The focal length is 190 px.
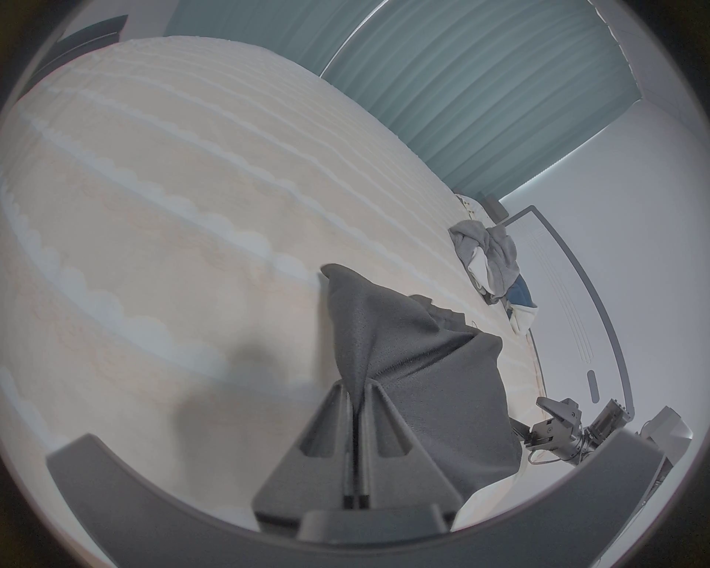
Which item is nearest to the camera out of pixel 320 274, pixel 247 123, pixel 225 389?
pixel 225 389

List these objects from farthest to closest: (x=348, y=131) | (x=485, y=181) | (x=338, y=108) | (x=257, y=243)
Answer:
(x=485, y=181)
(x=338, y=108)
(x=348, y=131)
(x=257, y=243)

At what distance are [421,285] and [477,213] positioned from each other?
1.13 meters

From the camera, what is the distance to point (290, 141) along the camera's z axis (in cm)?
20.2

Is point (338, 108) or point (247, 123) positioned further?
point (338, 108)

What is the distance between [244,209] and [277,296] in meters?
0.07

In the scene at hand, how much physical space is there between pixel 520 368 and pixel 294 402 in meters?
0.69

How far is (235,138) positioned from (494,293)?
1.773 feet

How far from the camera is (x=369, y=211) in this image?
0.24 metres

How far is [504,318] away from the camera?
1.744ft

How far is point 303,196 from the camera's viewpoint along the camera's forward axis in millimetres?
170

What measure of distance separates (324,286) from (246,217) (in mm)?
76

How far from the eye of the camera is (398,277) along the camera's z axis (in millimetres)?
210

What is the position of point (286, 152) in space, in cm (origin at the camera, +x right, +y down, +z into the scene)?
(-7.7, -14.9, 18.5)

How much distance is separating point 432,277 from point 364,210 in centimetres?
13.7

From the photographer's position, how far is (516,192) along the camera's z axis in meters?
1.24

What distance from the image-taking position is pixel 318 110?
0.34 m

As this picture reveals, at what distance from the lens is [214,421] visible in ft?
0.21

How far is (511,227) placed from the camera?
3.784 ft

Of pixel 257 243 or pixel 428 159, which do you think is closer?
pixel 257 243

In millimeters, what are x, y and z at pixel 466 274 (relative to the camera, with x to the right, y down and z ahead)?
(262, -23, 408)

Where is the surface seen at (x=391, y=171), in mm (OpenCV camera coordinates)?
(87, -265, 405)
